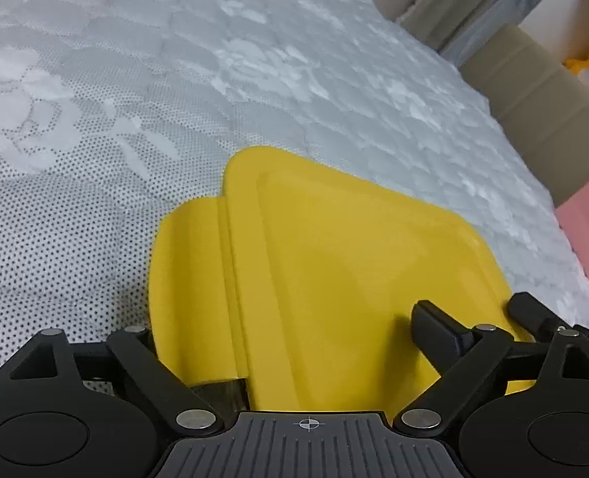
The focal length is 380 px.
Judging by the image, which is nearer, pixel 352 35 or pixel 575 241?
pixel 352 35

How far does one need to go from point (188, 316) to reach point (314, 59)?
456 mm

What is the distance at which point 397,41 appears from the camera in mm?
899

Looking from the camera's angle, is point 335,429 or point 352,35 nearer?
point 335,429

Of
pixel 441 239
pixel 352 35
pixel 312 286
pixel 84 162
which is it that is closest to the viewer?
pixel 312 286

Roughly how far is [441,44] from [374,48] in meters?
1.550

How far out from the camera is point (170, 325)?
0.353 feet

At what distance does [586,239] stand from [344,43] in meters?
0.724

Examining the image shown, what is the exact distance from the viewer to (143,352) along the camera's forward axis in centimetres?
8.6

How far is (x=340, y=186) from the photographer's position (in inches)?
7.39

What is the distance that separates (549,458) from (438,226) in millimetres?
191

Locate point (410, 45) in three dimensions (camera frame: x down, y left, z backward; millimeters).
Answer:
(-555, -332, -970)

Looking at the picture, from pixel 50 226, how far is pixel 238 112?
7.39 inches

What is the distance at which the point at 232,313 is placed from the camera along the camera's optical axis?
0.107 metres

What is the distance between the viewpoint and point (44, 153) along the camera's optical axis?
17.4cm

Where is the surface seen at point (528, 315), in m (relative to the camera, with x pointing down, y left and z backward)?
(0.046, -0.134, -0.188)

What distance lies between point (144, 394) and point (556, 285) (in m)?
0.656

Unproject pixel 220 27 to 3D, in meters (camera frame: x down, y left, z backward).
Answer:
(-0.237, 0.086, -0.379)

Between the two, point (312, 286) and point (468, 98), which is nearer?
point (312, 286)

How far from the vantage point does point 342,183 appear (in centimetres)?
18.9

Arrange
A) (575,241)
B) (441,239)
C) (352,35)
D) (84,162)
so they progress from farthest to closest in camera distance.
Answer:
(575,241) → (352,35) → (441,239) → (84,162)

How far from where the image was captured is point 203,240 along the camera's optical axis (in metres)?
0.122

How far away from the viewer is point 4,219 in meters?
0.143
